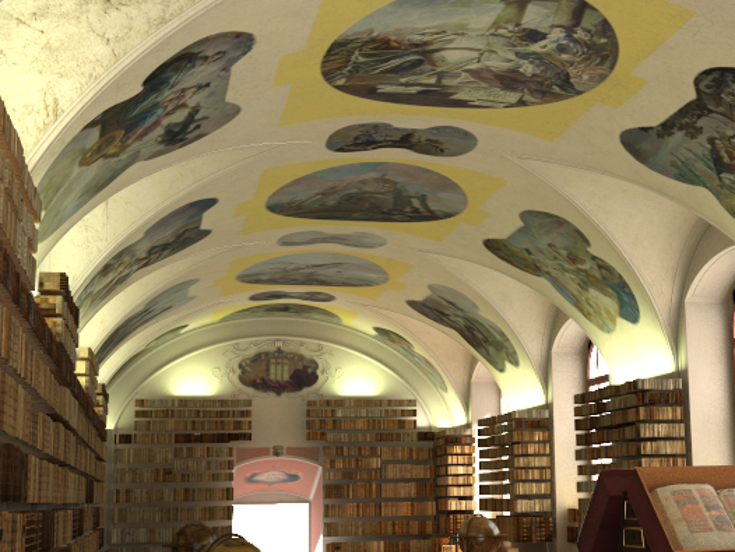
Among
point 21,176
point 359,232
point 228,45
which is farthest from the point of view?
point 359,232

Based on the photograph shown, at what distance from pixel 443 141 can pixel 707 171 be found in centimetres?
450

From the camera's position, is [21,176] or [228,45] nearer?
[21,176]

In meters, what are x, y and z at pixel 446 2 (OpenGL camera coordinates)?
(0.92, 3.18, -14.40)

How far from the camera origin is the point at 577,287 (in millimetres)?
24655

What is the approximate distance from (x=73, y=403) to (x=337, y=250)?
35.3ft

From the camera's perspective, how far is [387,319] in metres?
36.2

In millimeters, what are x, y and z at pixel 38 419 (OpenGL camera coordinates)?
(-3437, -1514, -13389)

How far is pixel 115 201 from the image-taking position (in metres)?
20.0

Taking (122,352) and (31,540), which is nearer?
(31,540)

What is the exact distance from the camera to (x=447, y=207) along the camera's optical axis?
23.9m

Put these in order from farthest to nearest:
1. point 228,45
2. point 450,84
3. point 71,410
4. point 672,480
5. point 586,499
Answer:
point 586,499
point 71,410
point 450,84
point 228,45
point 672,480

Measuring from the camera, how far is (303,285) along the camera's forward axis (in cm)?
3371

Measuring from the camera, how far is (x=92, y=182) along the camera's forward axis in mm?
15863

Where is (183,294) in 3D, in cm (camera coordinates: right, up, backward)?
(-445, -45, -3080)

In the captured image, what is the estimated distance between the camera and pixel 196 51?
13.7 metres

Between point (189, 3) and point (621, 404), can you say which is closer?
point (189, 3)

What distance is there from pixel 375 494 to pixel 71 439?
779 inches

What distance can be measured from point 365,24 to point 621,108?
4242 mm

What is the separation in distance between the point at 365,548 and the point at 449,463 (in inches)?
140

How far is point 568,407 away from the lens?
29.8m

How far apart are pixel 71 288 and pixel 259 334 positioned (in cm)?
1839

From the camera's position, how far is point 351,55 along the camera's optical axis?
1585 centimetres
